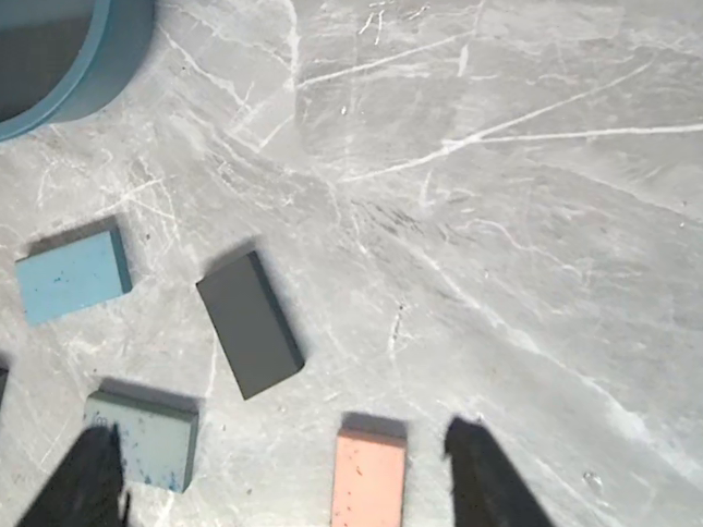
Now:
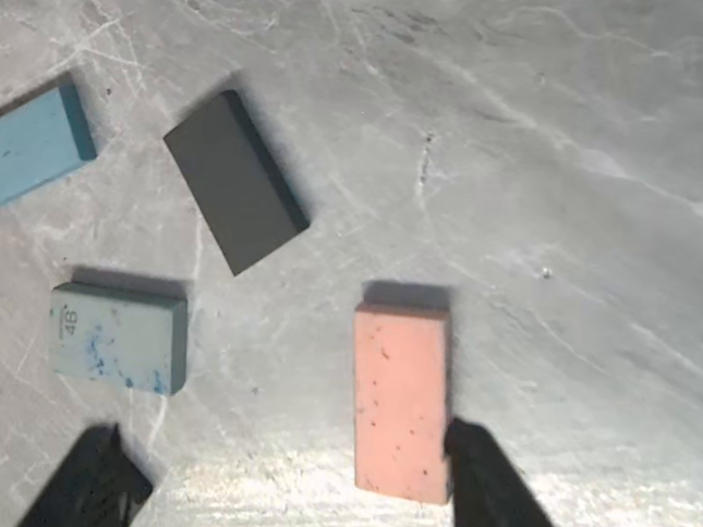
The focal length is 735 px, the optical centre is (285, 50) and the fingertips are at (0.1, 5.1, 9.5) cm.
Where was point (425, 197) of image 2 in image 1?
[395, 351]
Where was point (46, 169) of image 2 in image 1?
[91, 296]
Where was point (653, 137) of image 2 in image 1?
[558, 325]
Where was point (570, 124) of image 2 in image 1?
[503, 309]
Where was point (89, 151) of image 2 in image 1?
[128, 285]
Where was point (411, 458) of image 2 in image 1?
out of view
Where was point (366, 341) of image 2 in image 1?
[346, 459]
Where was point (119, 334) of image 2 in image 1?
[143, 440]
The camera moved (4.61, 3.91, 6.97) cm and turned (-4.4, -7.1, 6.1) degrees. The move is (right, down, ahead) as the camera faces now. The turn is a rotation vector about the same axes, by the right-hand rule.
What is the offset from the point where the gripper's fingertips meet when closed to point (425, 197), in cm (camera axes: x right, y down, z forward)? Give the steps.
Same point in image 1: (395, 351)
Lens distortion: small
With the camera's turn undone = (395, 351) rotated by (4.4, 7.1, -6.1) degrees = (515, 277)
Shift in x = 515 − 425 = 90 px
Pixels from centre = 515 − 285 = 230 px
Depth = (focal length × move right − pixels from centre × move ahead) ÷ shift = (735 × 4.61 − 230 × 6.97) ÷ 90 = (3388.35 − 1603.1) ÷ 90 = 1785.25 ÷ 90 = 19.8 cm
Right of the camera ≈ 3.8 cm
Down from the camera ≈ 3.7 cm
From the fingertips = (right, down, depth) − fingertips = (3.8, 3.7, 19.8) − (0.1, 5.1, 9.5) = (3.7, -1.4, 10.3) cm
Between the fingers? no
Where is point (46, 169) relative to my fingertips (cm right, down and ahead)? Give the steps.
Same point in image 1: (91, 296)
Lens distortion: small
With the camera's turn undone = (91, 296) rotated by (4.4, 7.1, -6.1) degrees = (212, 244)
Shift in x = 212 − 46 = 166 px
Pixels from centre = 212 − 285 = -73 px
Depth = (focal length × move right − pixels from centre × move ahead) ÷ shift = (735 × 4.61 − (-73) × 6.97) ÷ 166 = (3388.35 − (-508.81)) ÷ 166 = 3897.16 ÷ 166 = 23.5 cm
Right of the camera ≈ -7.6 cm
Down from the camera ≈ 3.6 cm
From the fingertips = (right, down, depth) − fingertips = (-7.6, 3.6, 23.5) − (0.1, 5.1, 9.5) = (-7.7, -1.5, 14.0) cm
Between the fingers? no
